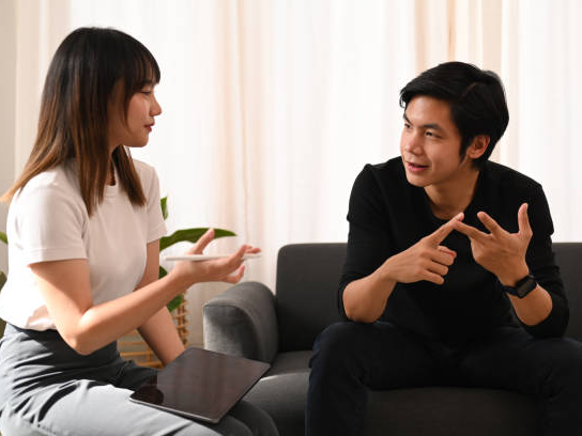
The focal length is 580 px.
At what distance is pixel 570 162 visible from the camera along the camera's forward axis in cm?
262

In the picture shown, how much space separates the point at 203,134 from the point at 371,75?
82cm

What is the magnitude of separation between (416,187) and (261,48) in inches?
53.4

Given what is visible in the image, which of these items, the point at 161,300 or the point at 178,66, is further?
the point at 178,66

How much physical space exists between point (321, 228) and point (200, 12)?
1.15 meters

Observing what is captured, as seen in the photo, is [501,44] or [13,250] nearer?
[13,250]

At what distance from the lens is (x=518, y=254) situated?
4.33ft

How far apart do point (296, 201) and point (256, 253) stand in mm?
1632

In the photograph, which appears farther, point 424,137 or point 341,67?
point 341,67

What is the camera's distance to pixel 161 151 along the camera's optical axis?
2718 mm

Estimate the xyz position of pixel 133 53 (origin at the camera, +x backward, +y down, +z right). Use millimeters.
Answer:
(-1118, -317, -304)

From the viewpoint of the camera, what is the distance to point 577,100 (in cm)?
262

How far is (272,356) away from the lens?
200 cm

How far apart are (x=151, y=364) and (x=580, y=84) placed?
231 cm

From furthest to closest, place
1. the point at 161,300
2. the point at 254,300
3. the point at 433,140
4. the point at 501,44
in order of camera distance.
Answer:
the point at 501,44 → the point at 254,300 → the point at 433,140 → the point at 161,300

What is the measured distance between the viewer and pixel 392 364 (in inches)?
58.3

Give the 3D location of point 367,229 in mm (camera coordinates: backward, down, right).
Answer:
(-1575, 31, 209)

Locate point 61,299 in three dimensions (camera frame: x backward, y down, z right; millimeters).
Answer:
(-1004, 141, -396)

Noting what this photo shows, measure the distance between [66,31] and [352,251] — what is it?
76.2 inches

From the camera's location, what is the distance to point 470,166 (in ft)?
5.19

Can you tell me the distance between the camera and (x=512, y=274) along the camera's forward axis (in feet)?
4.41

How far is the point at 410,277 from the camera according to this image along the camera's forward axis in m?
1.32

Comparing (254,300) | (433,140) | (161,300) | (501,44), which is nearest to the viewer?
(161,300)
